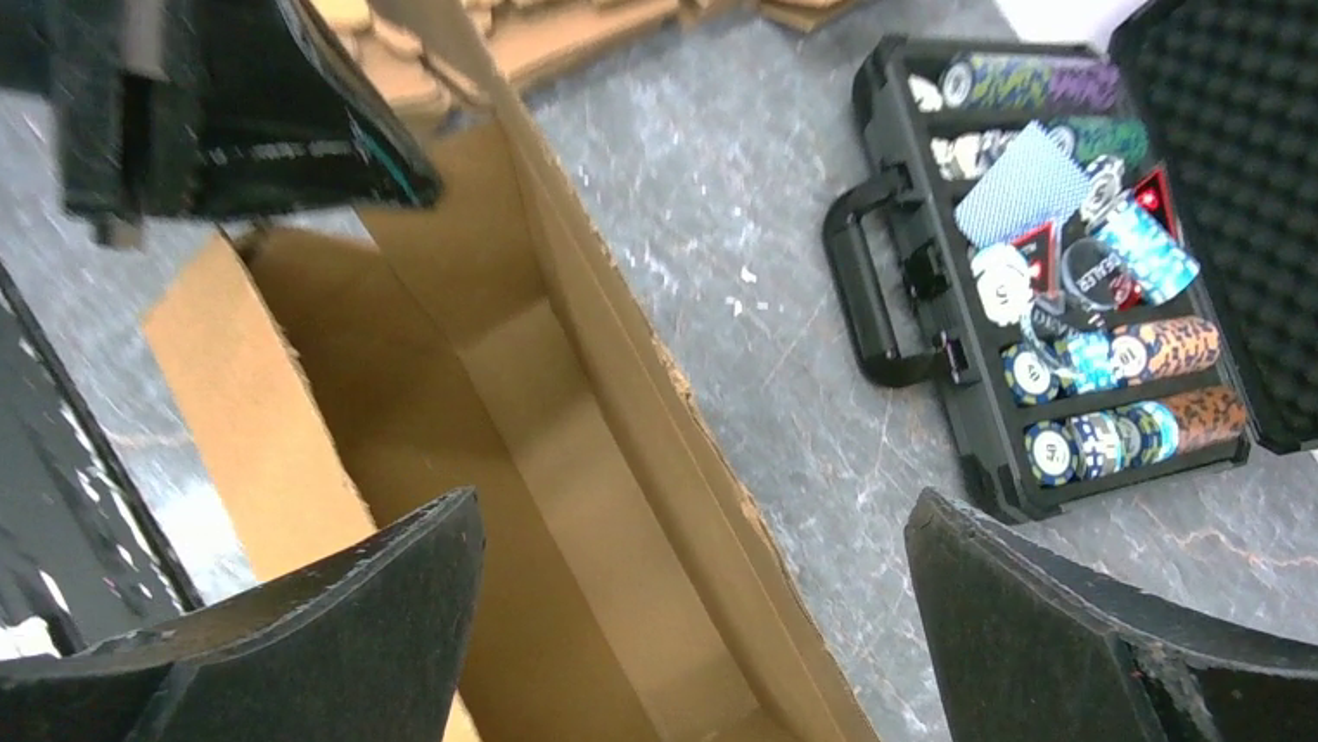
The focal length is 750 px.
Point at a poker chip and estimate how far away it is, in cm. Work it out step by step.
Position in the image: (1049, 448)
Endpoints: (1043, 423), (1058, 485)
Span in the image = sqrt((1058 - 1043)**2 + (485 - 423)**2) = 64 px
Real span ~ 3.9 cm
Distance = focal length * real span / span in the image = 750 * 3.9 / 64 = 45.7 cm
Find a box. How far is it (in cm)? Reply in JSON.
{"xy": [433, 358], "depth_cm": 37.3}
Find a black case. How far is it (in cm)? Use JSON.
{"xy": [1279, 90], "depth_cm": 46.3}
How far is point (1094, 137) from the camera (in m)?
0.518
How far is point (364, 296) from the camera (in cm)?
29.6
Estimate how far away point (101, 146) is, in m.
0.165
